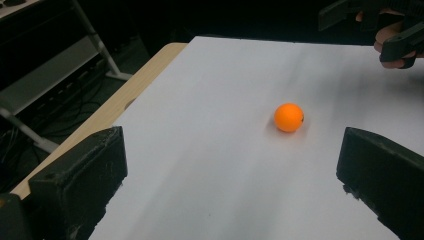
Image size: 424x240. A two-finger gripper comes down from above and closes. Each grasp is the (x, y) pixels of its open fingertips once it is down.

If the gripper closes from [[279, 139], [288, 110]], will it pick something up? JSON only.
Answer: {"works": true}

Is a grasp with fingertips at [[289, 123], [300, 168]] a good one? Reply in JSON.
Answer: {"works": false, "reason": "finger_hits_object"}

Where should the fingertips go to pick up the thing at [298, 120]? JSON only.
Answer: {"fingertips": [[266, 122], [310, 126]]}

